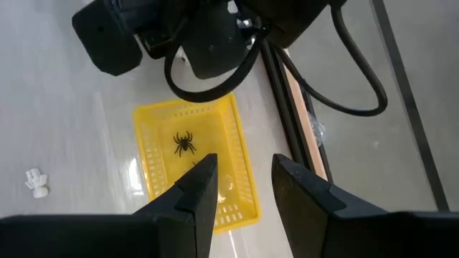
* **the yellow basket seen at [209, 120] depth from viewpoint:** 309 millimetres
* **jaw tips to the black spider seen at [183, 142] forward along the gripper's axis:** 181 millimetres
* **the yellow basket seen at [209, 120] left/right of gripper:** left
